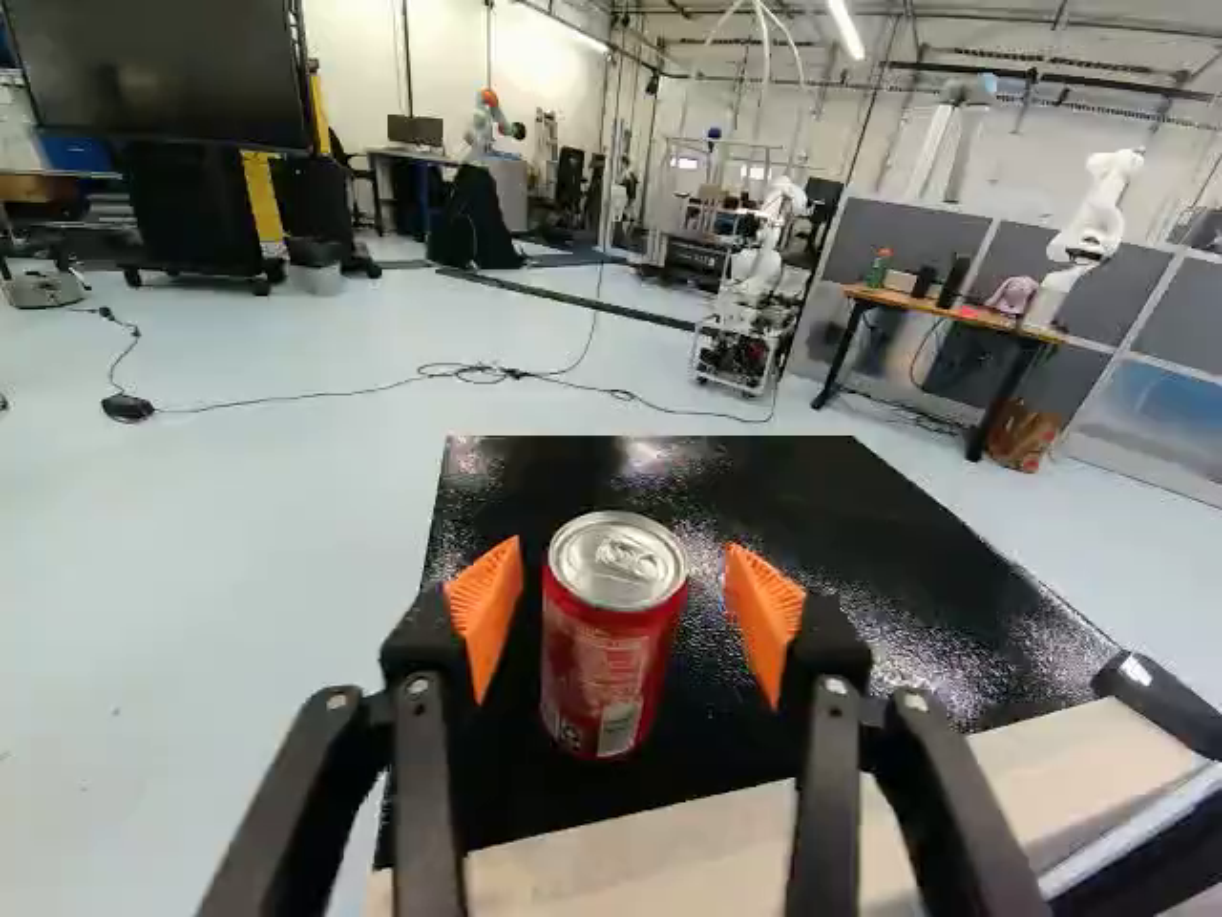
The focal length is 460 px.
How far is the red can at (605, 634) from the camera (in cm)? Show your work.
True size ≈ 6.1 cm
Edges: (543, 633), (673, 637)
Apparent size = √((673 − 543)² + (637 − 633)²) = 130 px
Distance from the camera = focal length × true size ÷ apparent size = 460 × 6.1 ÷ 130 = 21.6 cm
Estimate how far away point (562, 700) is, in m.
0.224
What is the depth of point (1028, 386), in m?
2.806
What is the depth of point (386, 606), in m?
1.192
